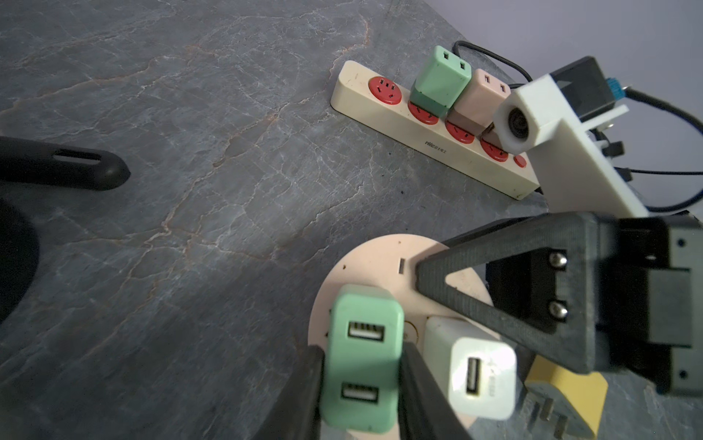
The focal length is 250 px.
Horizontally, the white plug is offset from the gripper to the right.
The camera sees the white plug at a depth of 9.3 centimetres.
